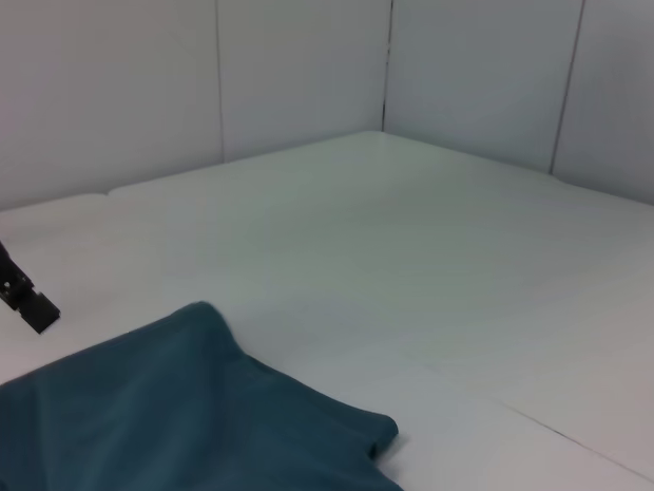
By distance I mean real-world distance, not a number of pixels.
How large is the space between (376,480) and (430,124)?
0.904m

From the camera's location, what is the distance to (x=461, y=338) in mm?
595

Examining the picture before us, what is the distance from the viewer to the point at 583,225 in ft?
2.826

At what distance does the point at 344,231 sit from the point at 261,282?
17.3 centimetres

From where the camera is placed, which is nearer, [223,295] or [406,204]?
[223,295]

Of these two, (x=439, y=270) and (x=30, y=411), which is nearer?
(x=30, y=411)

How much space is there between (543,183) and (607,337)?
0.469 metres

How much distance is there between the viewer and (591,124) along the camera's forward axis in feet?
3.243

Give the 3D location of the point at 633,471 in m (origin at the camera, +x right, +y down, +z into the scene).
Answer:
(0.213, 0.157, 0.444)

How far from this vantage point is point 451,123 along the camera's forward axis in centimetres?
118.6

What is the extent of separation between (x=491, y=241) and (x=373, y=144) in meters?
0.470

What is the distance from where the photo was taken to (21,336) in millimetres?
589

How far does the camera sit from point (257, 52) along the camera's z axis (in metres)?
1.051

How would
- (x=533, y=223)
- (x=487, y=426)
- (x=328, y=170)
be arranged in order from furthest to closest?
(x=328, y=170) → (x=533, y=223) → (x=487, y=426)

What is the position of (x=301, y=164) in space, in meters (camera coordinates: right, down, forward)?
(-0.044, -0.139, 1.096)

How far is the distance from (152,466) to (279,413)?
9.8 cm

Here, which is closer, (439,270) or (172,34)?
(439,270)

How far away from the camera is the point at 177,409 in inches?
19.23

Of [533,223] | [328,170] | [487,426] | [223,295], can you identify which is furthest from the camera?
[328,170]

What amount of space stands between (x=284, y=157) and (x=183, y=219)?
0.316 m

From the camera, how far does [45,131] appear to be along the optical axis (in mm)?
847

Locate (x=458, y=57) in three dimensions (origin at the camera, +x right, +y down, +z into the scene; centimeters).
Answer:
(23.3, -33.3, 113.9)

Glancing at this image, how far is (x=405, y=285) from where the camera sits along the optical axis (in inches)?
27.18
